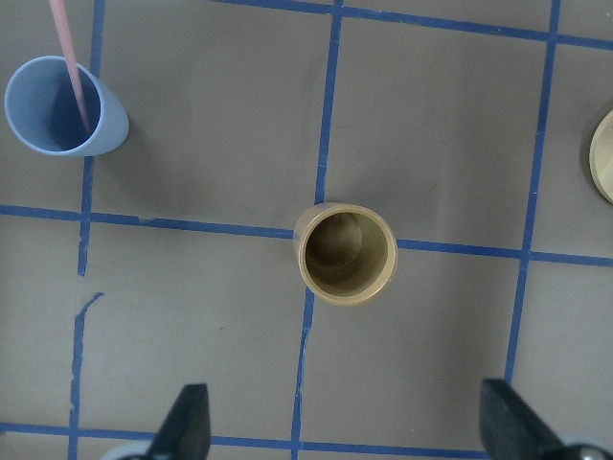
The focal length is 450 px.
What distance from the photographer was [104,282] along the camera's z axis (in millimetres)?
476

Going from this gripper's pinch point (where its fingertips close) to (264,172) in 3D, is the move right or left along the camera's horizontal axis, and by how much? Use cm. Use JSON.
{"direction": "left", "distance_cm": 5.8}

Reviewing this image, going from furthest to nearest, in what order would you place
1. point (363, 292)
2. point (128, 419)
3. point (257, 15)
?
point (128, 419), point (257, 15), point (363, 292)

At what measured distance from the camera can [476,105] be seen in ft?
1.571

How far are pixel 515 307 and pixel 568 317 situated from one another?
65 millimetres

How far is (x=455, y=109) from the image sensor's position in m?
0.478

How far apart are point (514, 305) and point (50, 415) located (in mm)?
533

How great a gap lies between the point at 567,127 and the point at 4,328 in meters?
0.650

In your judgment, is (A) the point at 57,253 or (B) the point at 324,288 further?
(A) the point at 57,253

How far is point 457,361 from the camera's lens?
1.668 ft

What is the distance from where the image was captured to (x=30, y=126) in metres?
0.381

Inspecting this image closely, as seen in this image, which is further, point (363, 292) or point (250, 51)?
point (250, 51)

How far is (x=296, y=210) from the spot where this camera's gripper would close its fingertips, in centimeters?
33.0

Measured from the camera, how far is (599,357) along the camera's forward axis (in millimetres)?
519

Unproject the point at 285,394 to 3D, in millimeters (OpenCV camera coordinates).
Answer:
(-24, 183, 500)

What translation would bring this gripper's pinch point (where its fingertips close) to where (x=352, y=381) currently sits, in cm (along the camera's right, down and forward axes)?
(3.9, 11.2, 34.3)

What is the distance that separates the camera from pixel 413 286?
49.6cm

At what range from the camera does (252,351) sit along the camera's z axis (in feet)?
1.617

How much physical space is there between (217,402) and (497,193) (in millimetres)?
387

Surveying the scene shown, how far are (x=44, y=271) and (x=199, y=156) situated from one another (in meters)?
0.206

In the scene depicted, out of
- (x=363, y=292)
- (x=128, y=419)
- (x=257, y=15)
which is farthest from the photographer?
(x=128, y=419)

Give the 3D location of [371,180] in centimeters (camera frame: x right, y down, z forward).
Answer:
(6.9, -5.5, 48.1)

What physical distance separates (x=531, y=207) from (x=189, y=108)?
15.23 inches

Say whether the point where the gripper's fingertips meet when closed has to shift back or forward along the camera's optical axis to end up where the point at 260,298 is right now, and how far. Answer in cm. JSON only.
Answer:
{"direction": "forward", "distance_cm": 32.7}

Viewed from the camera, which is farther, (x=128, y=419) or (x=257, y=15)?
(x=128, y=419)

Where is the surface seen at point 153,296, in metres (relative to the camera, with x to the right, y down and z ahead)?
(-0.166, 0.070, 0.481)

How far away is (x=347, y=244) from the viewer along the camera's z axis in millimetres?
473
